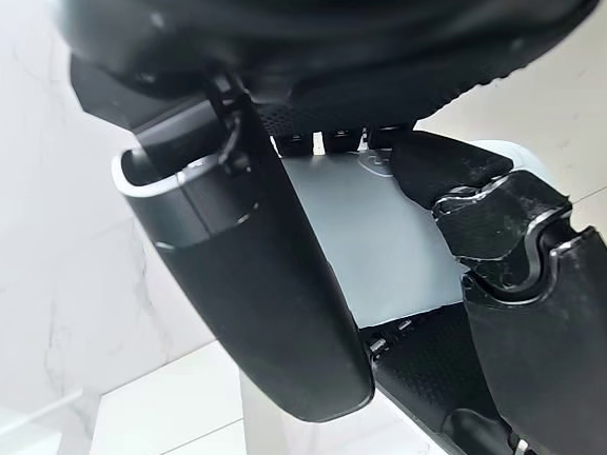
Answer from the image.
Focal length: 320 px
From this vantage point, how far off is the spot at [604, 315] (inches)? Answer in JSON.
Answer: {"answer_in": 3.1}
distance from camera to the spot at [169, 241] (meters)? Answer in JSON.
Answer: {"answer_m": 0.059}
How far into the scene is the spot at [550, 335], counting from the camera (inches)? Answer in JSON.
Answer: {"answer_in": 3.1}
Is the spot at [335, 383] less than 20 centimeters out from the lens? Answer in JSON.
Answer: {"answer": true}
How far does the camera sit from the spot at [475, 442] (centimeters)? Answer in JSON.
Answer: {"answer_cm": 11.1}
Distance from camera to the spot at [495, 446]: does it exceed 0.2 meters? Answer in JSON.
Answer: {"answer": false}
